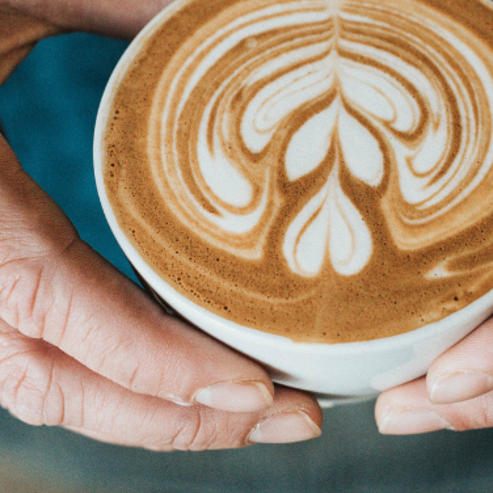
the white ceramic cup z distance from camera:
11.3 inches
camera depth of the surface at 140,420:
12.6 inches
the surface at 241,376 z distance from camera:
11.6 inches
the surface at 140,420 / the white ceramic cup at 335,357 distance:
2.4 inches
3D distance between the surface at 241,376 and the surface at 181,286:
0.9 inches
